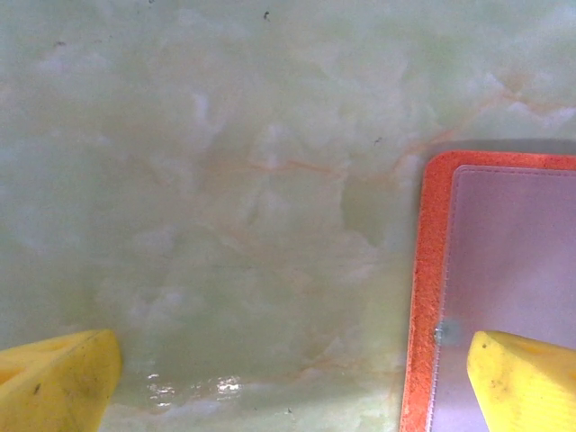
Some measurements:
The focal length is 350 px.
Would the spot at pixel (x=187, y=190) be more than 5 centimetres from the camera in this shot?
yes
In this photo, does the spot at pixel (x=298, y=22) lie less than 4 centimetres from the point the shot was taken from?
no
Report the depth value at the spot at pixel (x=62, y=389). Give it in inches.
3 inches.
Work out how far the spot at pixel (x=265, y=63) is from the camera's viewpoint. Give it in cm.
It's 9 centimetres away.
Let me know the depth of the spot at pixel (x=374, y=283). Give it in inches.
Around 4 inches.
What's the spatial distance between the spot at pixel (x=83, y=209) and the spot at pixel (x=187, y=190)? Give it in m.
Roughly 0.03 metres in a straight line.
